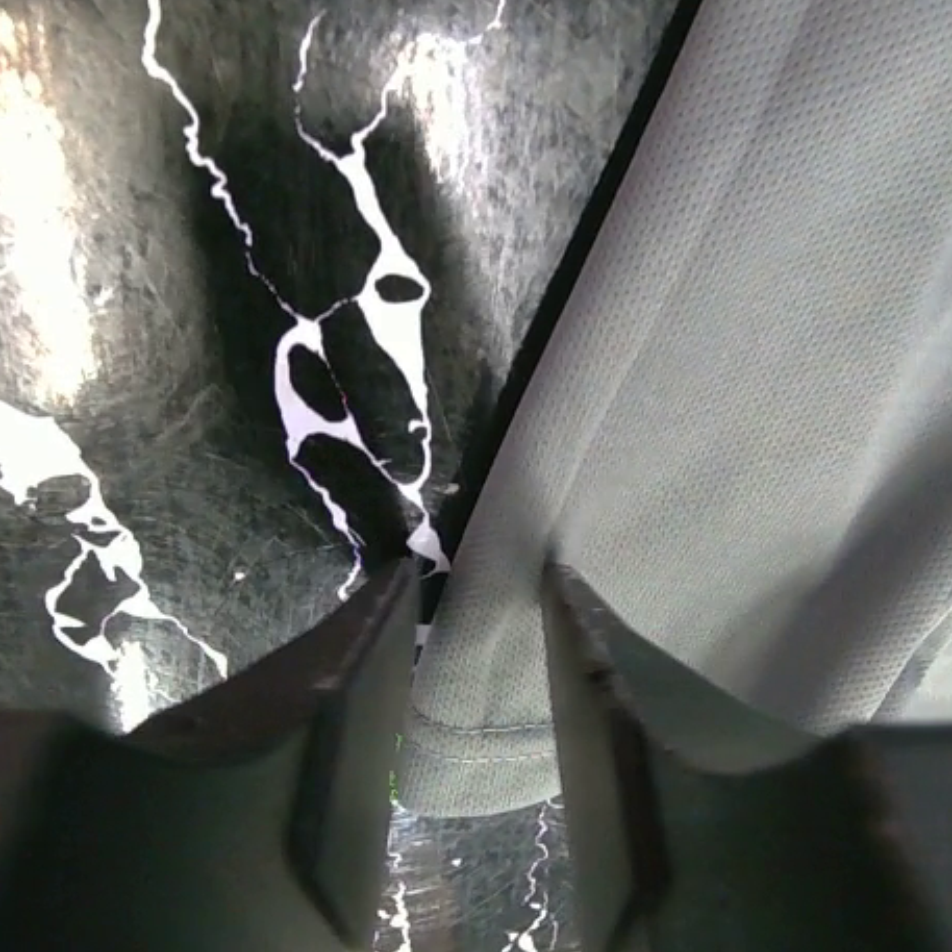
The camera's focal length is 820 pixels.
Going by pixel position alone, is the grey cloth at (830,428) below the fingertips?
No.
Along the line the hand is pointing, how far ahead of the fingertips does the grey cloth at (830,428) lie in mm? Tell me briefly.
Estimated 22 mm.
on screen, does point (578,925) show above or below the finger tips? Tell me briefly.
In the shot, point (578,925) is below the finger tips.
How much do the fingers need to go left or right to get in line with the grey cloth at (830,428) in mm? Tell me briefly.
That's 65 mm to the right.
